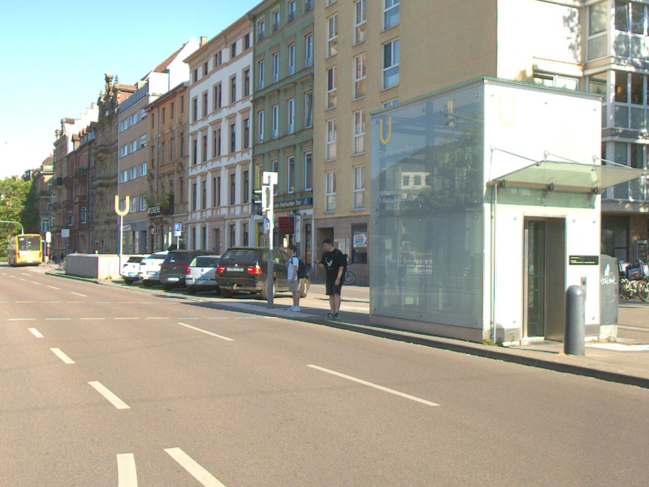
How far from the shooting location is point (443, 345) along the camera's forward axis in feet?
41.7

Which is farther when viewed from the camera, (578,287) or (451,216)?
(451,216)

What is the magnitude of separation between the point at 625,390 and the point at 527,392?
4.14 feet

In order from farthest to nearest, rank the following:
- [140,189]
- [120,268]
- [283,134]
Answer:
[140,189] → [283,134] → [120,268]

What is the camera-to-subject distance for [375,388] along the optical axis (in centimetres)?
859

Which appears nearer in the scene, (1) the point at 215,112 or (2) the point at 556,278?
(2) the point at 556,278

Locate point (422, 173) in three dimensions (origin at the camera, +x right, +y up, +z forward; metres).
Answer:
(1.82, 1.23, 14.12)

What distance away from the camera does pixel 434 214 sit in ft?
45.2

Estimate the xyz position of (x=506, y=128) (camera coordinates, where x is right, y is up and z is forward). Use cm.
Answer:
(306, 184, 1278)

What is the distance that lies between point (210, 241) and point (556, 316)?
4637cm

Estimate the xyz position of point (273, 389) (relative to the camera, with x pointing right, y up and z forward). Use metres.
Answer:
(-0.57, -1.55, 8.41)

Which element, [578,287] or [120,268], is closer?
[578,287]

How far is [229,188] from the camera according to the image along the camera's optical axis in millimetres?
55255

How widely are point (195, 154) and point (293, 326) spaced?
162 feet

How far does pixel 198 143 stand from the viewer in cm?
6183

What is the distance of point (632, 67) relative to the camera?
1207 inches

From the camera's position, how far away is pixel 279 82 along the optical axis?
47.5 meters

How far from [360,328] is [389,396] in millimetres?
6799

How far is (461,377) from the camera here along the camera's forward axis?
974 cm

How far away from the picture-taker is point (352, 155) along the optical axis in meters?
39.2

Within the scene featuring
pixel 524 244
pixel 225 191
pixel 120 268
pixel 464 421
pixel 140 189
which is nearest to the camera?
pixel 464 421

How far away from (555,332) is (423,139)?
411 centimetres

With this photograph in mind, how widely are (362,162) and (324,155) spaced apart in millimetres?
4233
